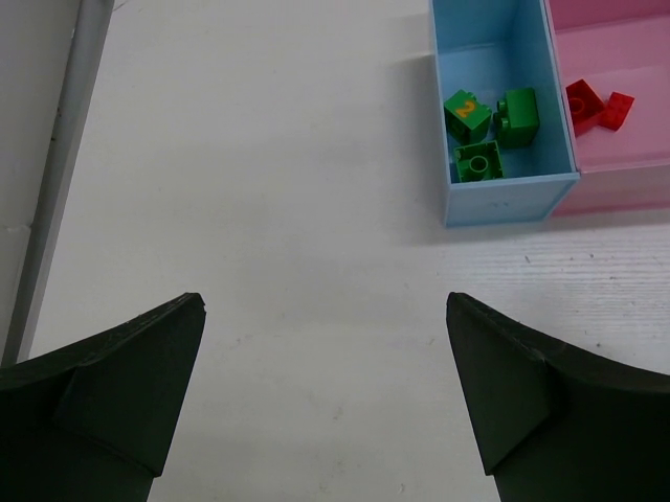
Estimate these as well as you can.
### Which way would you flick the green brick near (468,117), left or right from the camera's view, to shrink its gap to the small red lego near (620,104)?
right

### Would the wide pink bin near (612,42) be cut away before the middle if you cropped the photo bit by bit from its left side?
no

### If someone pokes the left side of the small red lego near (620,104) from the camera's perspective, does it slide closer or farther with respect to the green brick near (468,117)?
farther

